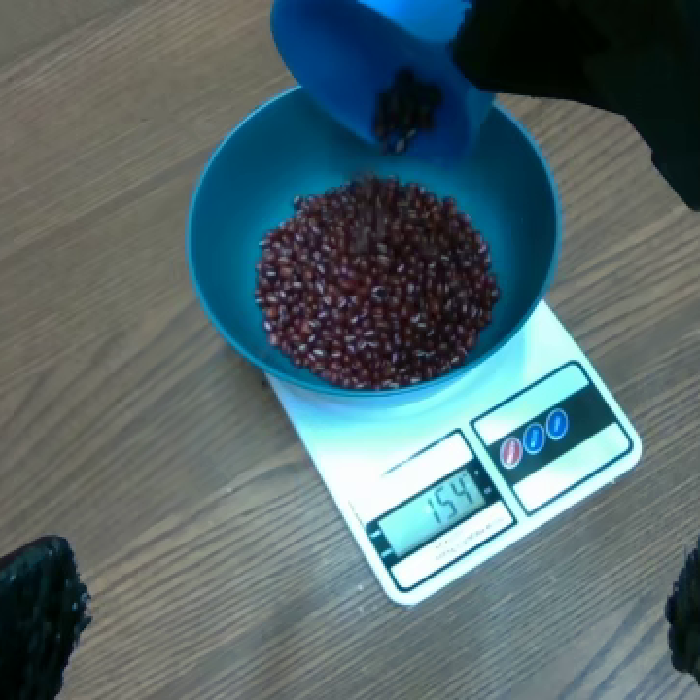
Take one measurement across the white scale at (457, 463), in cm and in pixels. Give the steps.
True size ≈ 15.2 cm
Opposite edges: (333, 496), (584, 355)
Size in pixels = √((584 − 333)² + (496 − 355)²) = 288 px
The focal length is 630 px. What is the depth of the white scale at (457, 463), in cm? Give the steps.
Distance from the camera = focal length × true size ÷ size in pixels = 630 × 15.2 ÷ 288 = 33.2 cm
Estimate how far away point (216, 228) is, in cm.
30.2
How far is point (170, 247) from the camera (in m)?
0.401
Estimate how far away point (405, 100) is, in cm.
23.6
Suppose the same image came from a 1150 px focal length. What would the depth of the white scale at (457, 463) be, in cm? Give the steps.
Distance from the camera = focal length × true size ÷ size in pixels = 1150 × 15.2 ÷ 288 = 60.7 cm
